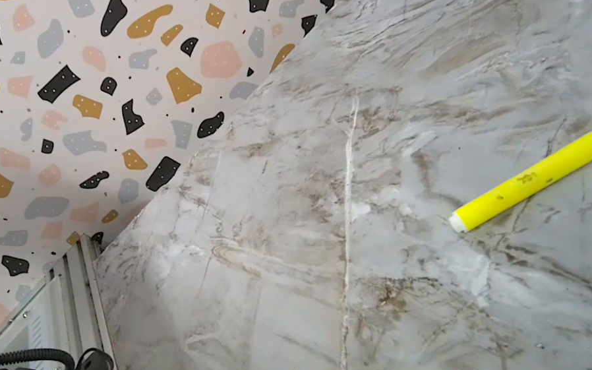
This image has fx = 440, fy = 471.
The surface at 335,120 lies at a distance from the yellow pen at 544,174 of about twenty centimetres.
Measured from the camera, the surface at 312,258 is forty centimetres away.
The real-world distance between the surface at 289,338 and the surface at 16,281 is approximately forty-seven centimetres.
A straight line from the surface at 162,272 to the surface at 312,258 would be nineteen centimetres long.
